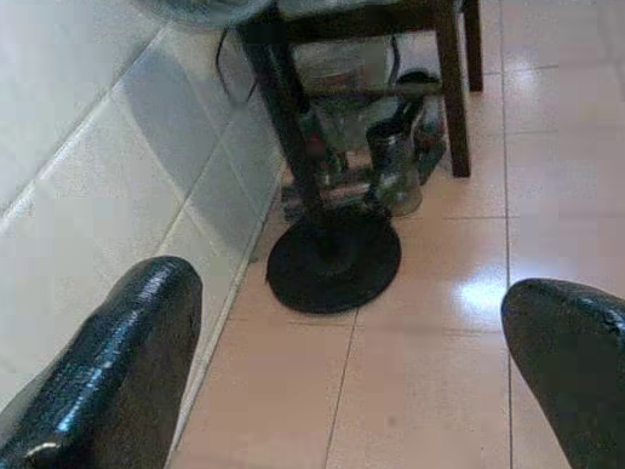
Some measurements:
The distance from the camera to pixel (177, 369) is 8.7 cm.
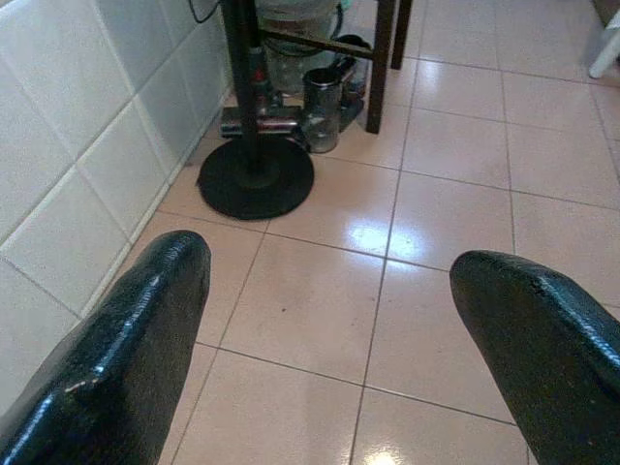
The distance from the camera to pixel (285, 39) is 100.6 cm.
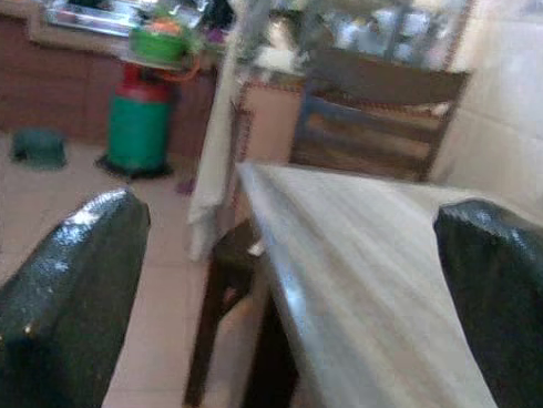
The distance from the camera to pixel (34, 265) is 6.6 cm.
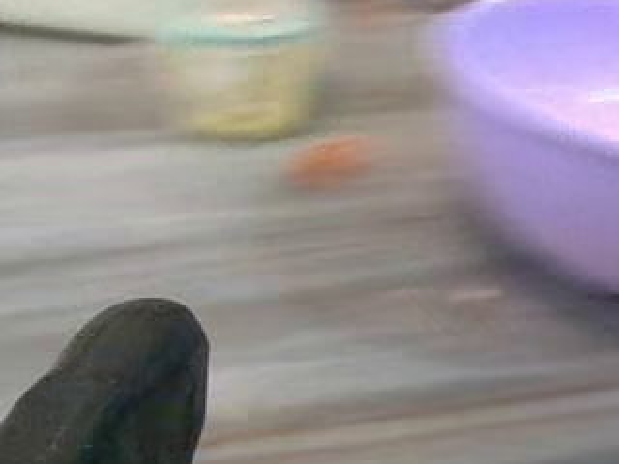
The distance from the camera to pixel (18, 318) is 23.1 cm.
